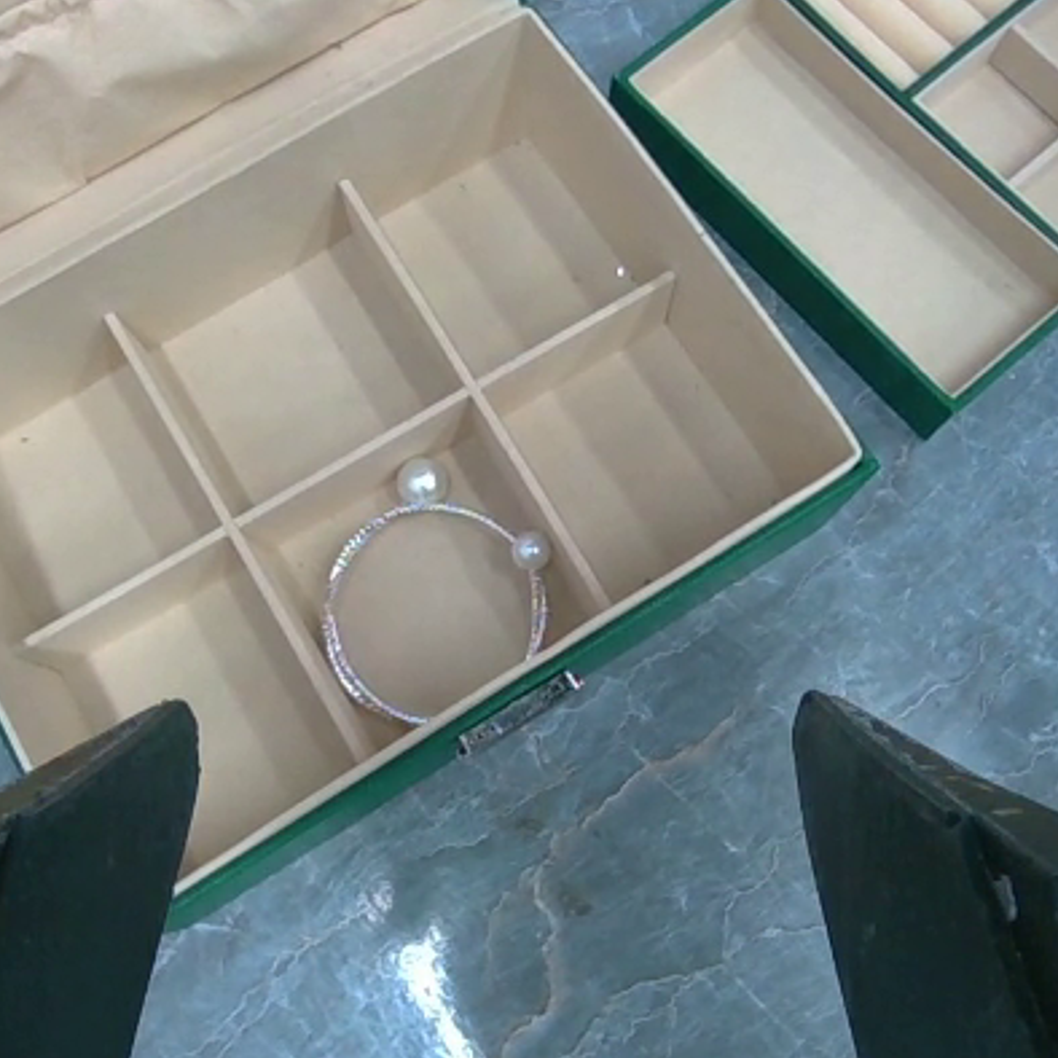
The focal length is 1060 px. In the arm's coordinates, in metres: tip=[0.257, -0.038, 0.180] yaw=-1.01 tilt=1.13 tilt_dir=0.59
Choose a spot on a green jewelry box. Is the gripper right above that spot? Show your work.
Green jewelry box: at (157, 253)
Where the gripper would land: (534, 795)
Gap right in the picture ≈ -0.105 m
Gap up in the picture ≈ 0.152 m
Picture right, in the arm's axes = (cos(yaw), sin(yaw)) = (cos(-1.01), sin(-1.01)) = (0.532, -0.847)
Picture up, in the arm's axes = (-sin(yaw), cos(yaw)) = (0.847, 0.532)
Move = gap right × picture right + gap up × picture up = -0.105 × (0.532, -0.847) + 0.152 × (0.847, 0.532) = (0.073, 0.170) m
New position = tip + move = (0.257, -0.038) + (0.073, 0.170) = (0.330, 0.132) m
Length of the move = √(0.073² + 0.170²) = 0.185 m
Lined up (within 0.02 m)? 0.185 ≥ 0.02, so no
